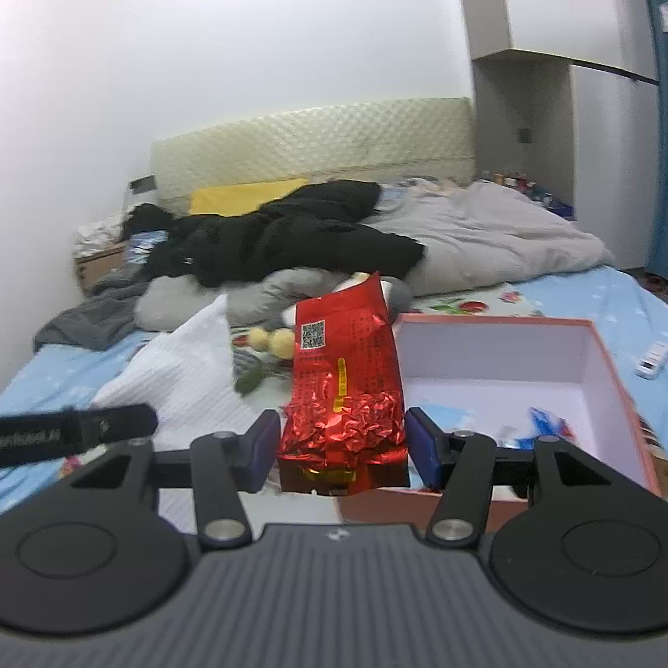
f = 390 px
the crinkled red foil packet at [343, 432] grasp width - 2 inches
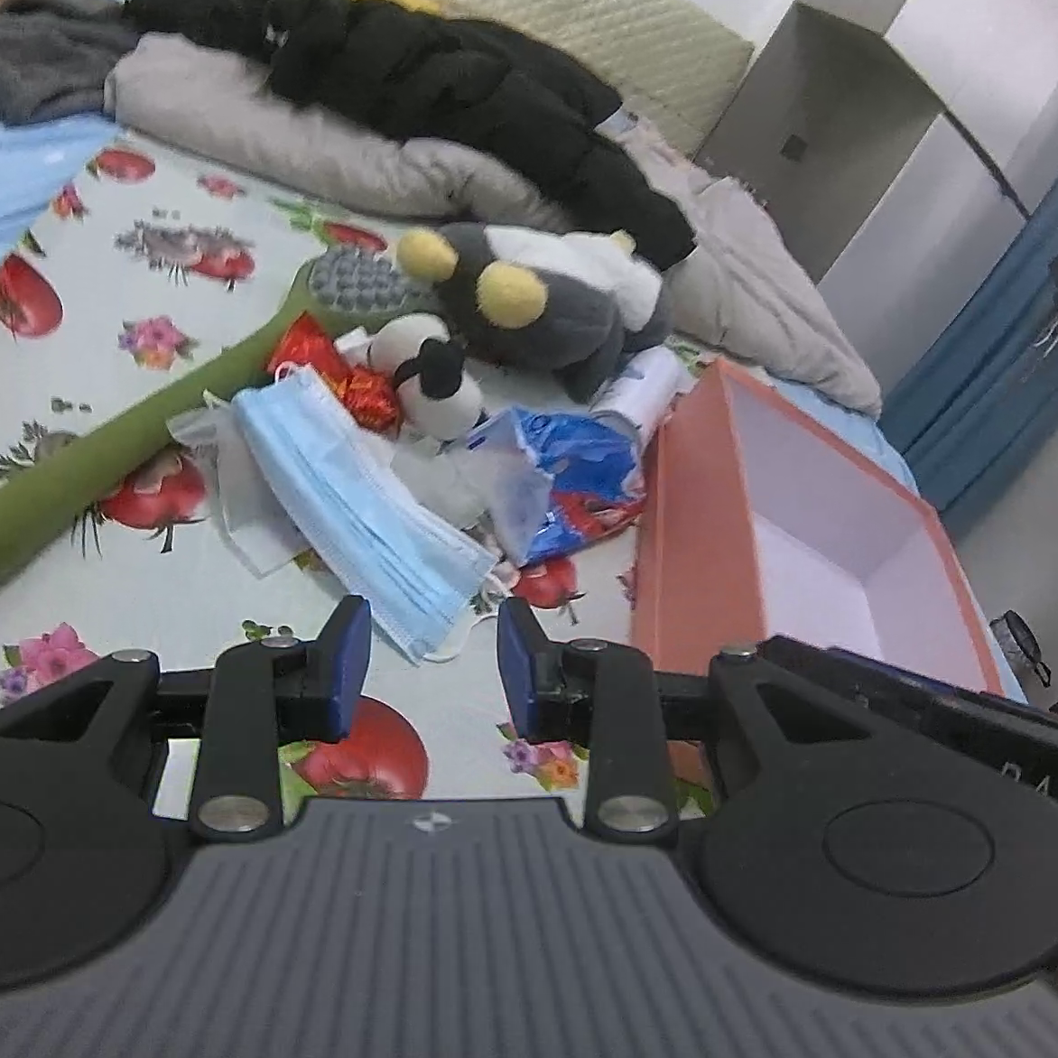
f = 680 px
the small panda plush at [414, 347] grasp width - 2 inches
